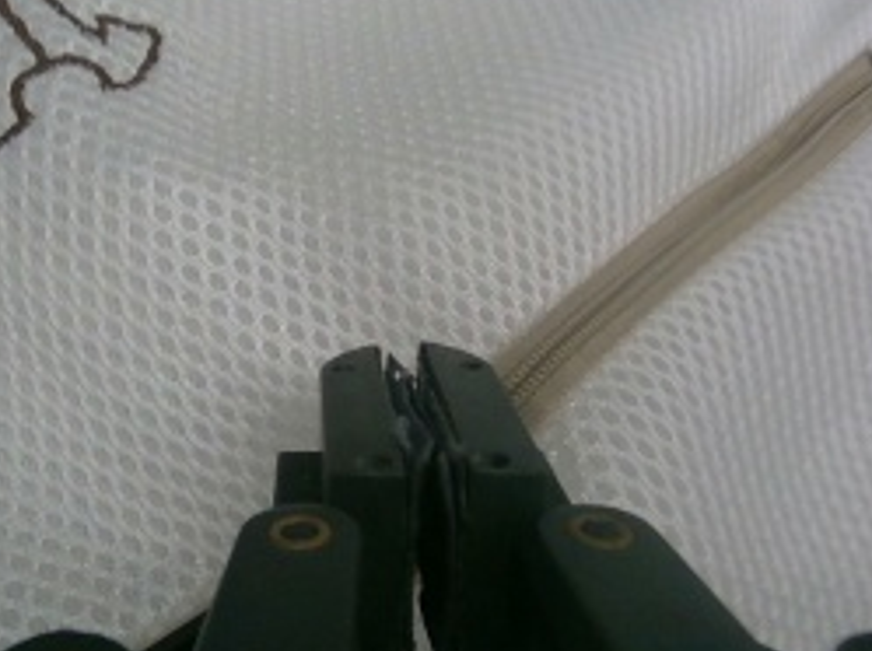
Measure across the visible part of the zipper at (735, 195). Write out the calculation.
Real size ≈ 1.2 cm
Edges: (718, 177), (758, 221)
Size in pixels = √((758 − 718)² + (221 − 177)²) = 59 px
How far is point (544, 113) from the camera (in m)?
0.154
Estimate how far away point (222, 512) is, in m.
0.097
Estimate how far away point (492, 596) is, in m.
0.075
